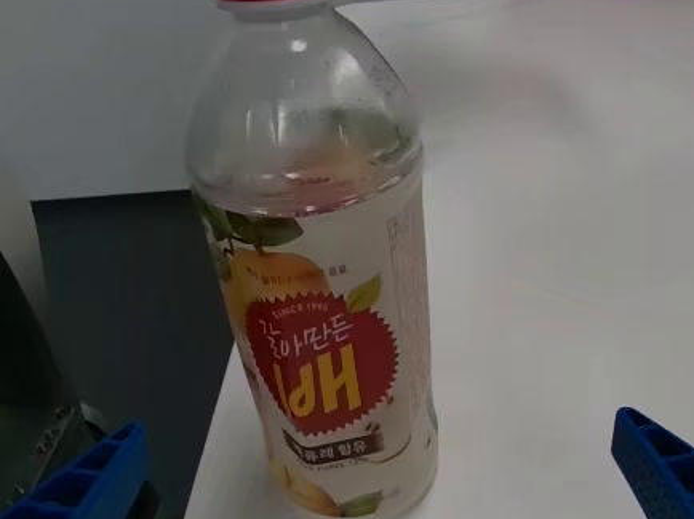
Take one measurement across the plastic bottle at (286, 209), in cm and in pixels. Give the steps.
Actual size ≈ 6.1 cm
Opposite edges: (201, 214), (423, 202)
Size in the image = sqrt((423 - 201)^2 + (214 - 202)^2) = 222 px
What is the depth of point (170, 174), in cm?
191.2
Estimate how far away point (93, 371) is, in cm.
138.7
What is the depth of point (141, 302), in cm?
158.0
